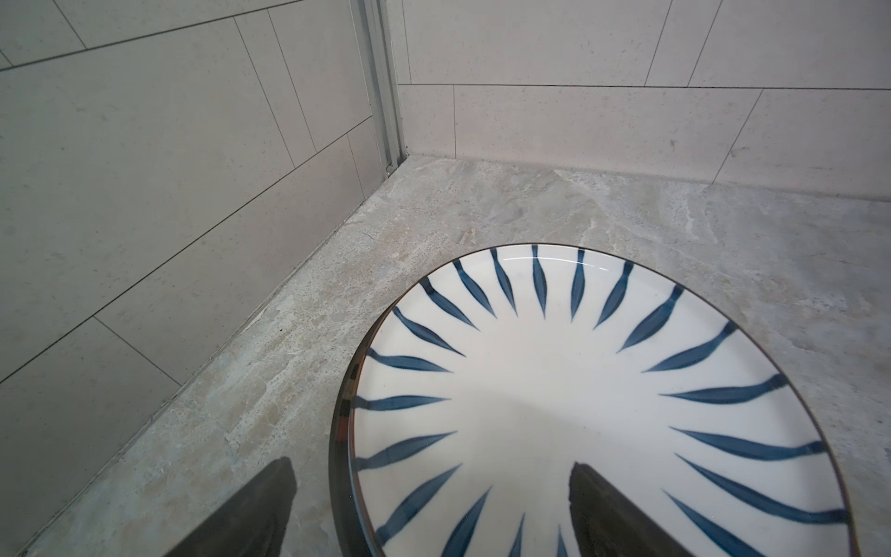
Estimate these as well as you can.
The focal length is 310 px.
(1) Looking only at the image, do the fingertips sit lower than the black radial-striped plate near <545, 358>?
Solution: Yes.
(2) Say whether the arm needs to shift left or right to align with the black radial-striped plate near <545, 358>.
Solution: I'm going with right.
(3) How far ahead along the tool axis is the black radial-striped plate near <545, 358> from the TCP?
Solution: The black radial-striped plate near <545, 358>: 8.0 centimeters.
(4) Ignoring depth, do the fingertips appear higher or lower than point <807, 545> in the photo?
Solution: The fingertips are higher in the photo.
